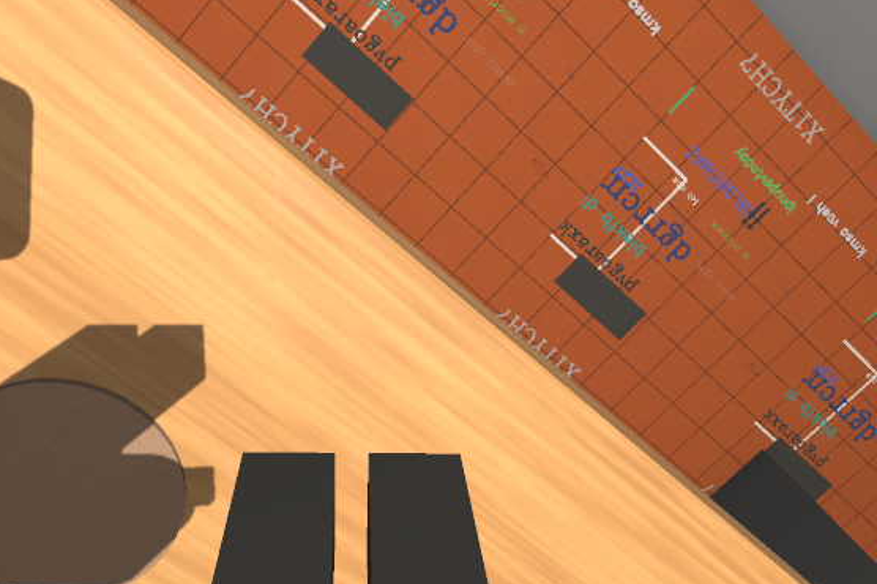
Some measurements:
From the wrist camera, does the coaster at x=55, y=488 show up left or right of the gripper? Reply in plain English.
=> Relative to the end effector, the coaster at x=55, y=488 falls on the left.
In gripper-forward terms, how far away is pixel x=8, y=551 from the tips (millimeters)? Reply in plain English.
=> The fingertips would draw level with pixel x=8, y=551 after a forward move of 189 millimeters.
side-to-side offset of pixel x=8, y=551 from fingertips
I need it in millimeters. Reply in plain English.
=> Compared with the fingertips, pixel x=8, y=551 sits off to the side by 140 millimeters to the left.
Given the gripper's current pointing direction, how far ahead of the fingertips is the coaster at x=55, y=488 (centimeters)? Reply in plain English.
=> The along-axis distance from the fingertips to the coaster at x=55, y=488 works out to 19.0 centimeters.
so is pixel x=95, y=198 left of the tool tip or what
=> Yes.
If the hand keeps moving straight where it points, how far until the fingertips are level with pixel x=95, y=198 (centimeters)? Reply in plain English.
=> Depth-wise, along the approach, pixel x=95, y=198 lies in front of the fingers by 19.4 centimeters.
